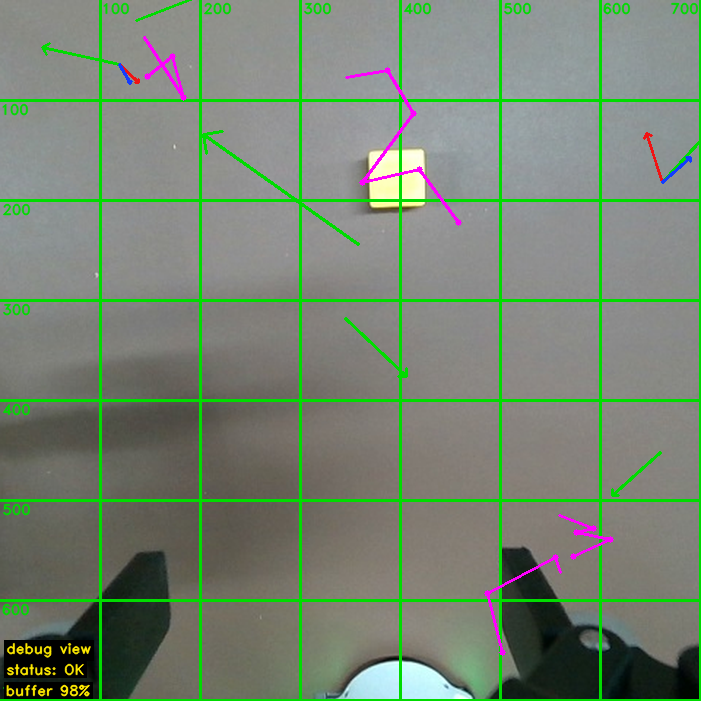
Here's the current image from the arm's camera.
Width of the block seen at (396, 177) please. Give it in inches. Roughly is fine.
2 inches

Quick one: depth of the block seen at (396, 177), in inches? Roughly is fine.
20 inches

